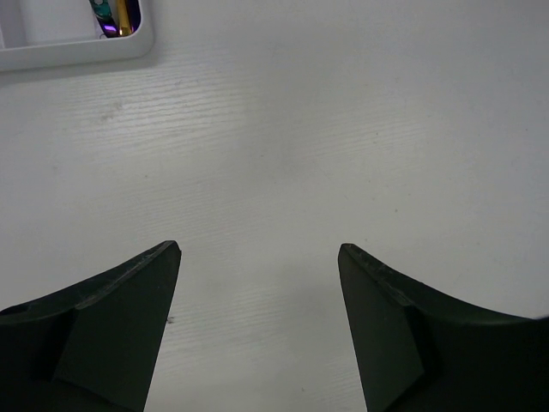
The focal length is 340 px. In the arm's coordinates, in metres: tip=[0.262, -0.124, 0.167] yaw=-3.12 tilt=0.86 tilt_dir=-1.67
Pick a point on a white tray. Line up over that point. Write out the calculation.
White tray: at (45, 33)
Where the gripper would land: (242, 225)
Offset right in the picture ≈ -0.162 m
Offset up in the picture ≈ 0.159 m
Picture right, in the arm's axes = (cos(yaw), sin(yaw)) = (cos(-3.12), sin(-3.12)) = (-1.000, -0.022)
Picture up, in the arm's axes = (-sin(yaw), cos(yaw)) = (0.022, -1.000)
Move = offset right · picture right + offset up · picture up = -0.162 · (-1.000, -0.022) + 0.159 · (0.022, -1.000) = (0.165, -0.155) m
New position = tip + move = (0.262, -0.124) + (0.165, -0.155) = (0.427, -0.279) m
Distance to move = √(0.165² + (-0.155)²) = 0.226 m
Lined up to begin with (within 0.02 m)? 0.226 ≥ 0.02, so no
